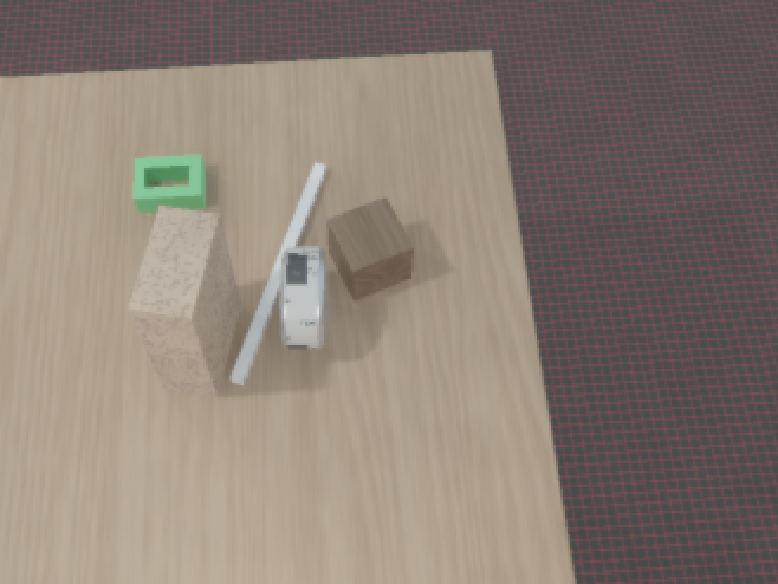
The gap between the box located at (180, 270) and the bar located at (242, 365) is 9 millimetres.
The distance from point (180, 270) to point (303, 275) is 112 millimetres.
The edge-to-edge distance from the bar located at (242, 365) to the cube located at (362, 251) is 29 millimetres.
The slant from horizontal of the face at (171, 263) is 0°.
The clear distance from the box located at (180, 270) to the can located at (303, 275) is 41 millimetres.
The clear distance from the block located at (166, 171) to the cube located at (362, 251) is 124 millimetres.
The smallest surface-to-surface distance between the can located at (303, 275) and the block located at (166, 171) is 112 millimetres.
